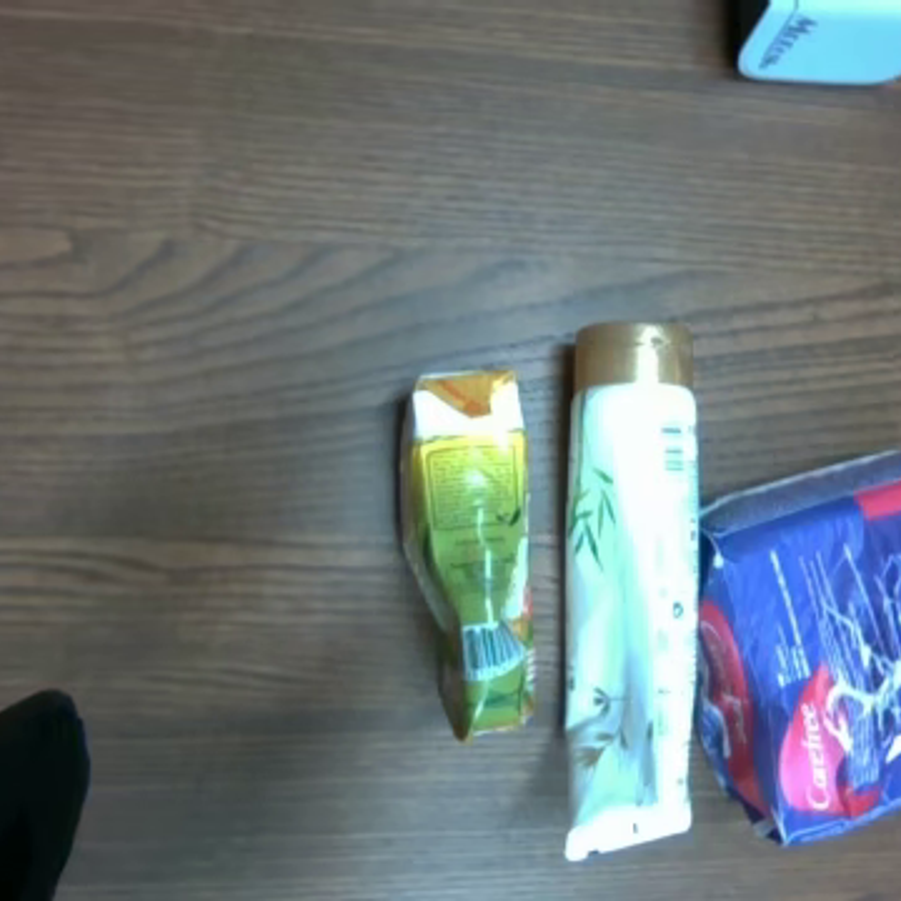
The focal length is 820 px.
How far to the side of the end effector does the white bottle at pixel (634,439) lie? Tell me briefly.
5.3 cm to the right.
Quick check: fingertips to the white bottle at pixel (634,439), along the approach axis, how far? Tell me briefly.
Approx. 20.8 cm.
